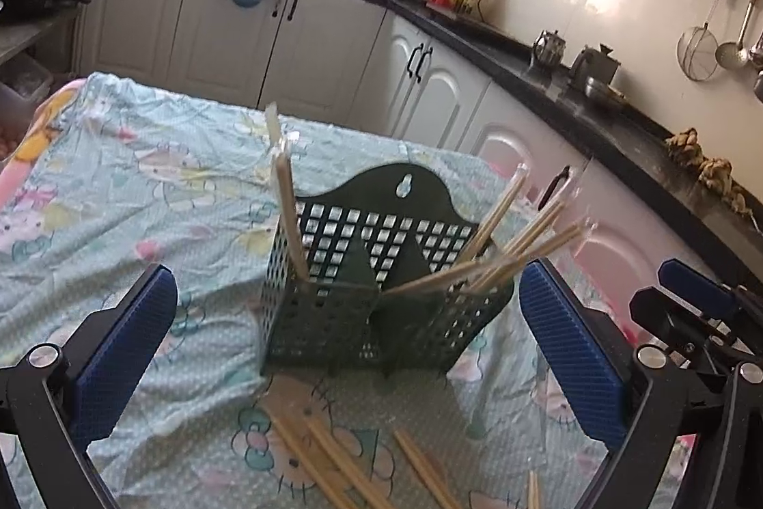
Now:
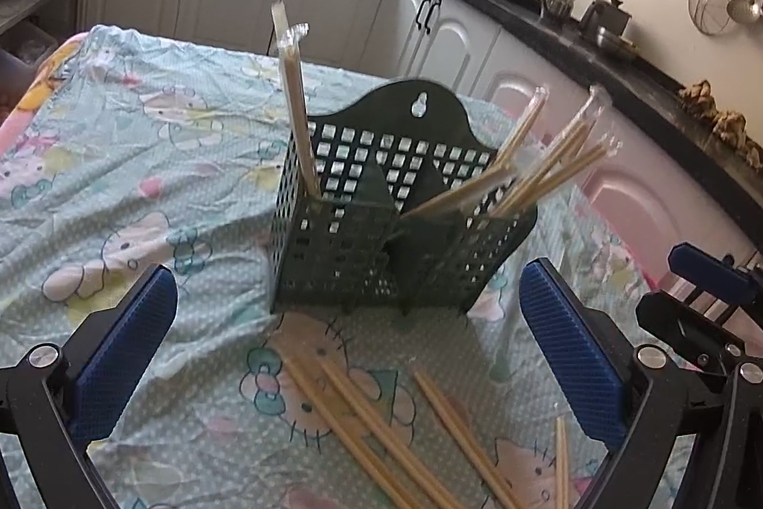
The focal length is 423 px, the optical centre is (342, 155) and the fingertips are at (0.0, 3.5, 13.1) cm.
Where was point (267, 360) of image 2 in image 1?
[257, 420]
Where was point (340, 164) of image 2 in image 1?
[327, 240]
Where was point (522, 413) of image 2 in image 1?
[496, 467]
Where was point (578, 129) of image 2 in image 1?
[555, 209]
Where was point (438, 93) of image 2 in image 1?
[422, 174]
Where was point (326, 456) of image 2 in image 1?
[311, 507]
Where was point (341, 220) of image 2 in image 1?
[327, 296]
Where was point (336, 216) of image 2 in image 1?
[322, 294]
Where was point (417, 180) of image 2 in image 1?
[400, 253]
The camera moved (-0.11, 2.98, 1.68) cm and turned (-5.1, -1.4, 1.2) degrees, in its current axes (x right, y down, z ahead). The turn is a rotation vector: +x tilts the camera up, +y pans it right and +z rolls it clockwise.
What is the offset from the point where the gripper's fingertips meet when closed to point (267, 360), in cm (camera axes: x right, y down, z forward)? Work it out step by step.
In image 1: (257, 420)
Lens distortion: too large to triangulate
Depth: about 24.7 cm
Right of the camera: about -4.9 cm
Down from the camera: about 13.3 cm
Offset = (right, down, depth) - fingertips = (-4.9, 13.3, 24.7) - (0.0, 3.5, 13.1) = (-4.9, 9.8, 11.6) cm
Would closing now pinch that exact spot? no
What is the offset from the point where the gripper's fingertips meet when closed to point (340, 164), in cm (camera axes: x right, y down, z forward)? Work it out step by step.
In image 1: (327, 240)
Lens distortion: small
Corrected for the turn = (327, 240) rotated by (5.1, 1.4, -1.2) degrees = (339, 202)
Parallax in y = 202 - 164 = 38 px
Pixels from centre = 202 - 155 = 47 px
Depth = (focal length * move down - pixels from centre * move ahead) / parallax = (423 * 2.98 - 47 * 1.68) / 38 = (1260.54 - 78.96) / 38 = 1181.58 / 38 = 31.1 cm
Right of the camera = (x - centre x) * depth / focal length = (340 - 342) * 31.1 / 423 = -0.1 cm
Down from the camera = (y - centre y) * depth / focal length = (164 - 155) * 31.1 / 423 = 0.7 cm
Offset = (right, down, depth) - fingertips = (-0.1, 0.7, 31.1) - (0.0, 3.5, 13.1) = (-0.1, -2.8, 18.0) cm
Would closing now pinch that exact spot? no
